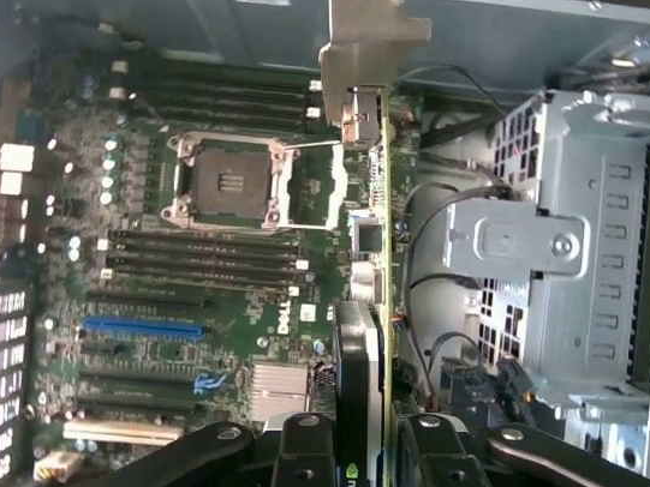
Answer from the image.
What's the distance to the pale silver bracket seen at (358, 59) from the camera position? I need it in mm.
Answer:
129 mm
Check if the spot at (516, 401) is closer to camera than the gpu seen at (370, 348).
Answer:
Nope
The motherboard seen at (221, 263) is how far from the camera? I need it in mm.
Answer:
367 mm
Let me know the depth of the silver drive cage seen at (568, 252). I need it in mm.
Answer:
290 mm
